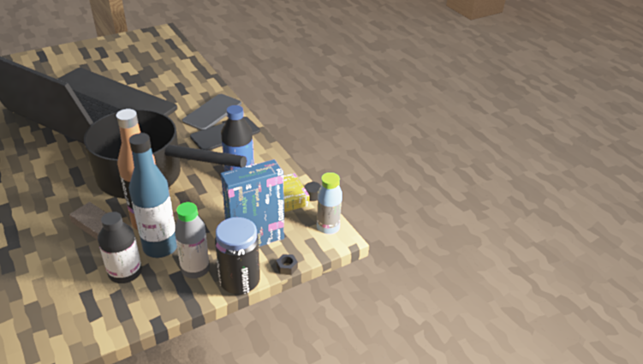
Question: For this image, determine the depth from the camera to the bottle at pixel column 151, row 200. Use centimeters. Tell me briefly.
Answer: I'd say 97 cm.

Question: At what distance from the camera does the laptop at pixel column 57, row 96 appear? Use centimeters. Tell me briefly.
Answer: 116 cm from the camera.

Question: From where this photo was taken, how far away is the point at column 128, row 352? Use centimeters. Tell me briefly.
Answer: The point at column 128, row 352 sits about 92 cm away.

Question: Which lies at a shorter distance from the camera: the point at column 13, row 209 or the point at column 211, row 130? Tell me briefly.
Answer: The point at column 13, row 209 sits closer.

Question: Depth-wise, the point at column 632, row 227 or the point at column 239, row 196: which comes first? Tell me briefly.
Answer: The point at column 239, row 196 is closer.

